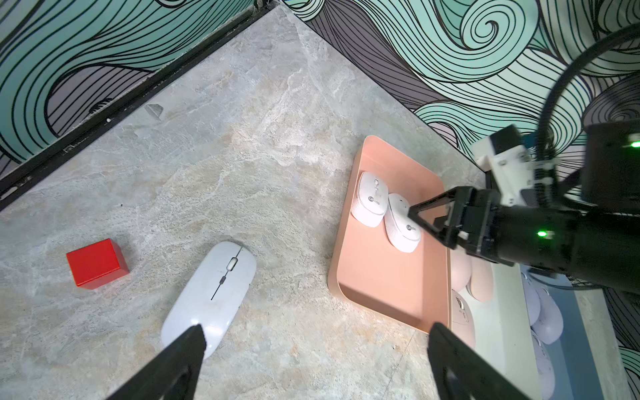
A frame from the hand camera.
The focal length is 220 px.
1. Always grabbing the rightmost remaining item in view, which of the small red block at [96, 263] or the white mouse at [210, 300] gets picked second?
Options: the small red block | the white mouse
the small red block
2. To put a marker next to the white mouse on the side farthest from the small red block at [96, 263], should it go on the right or left of the white mouse in the photo?
Options: left | right
right
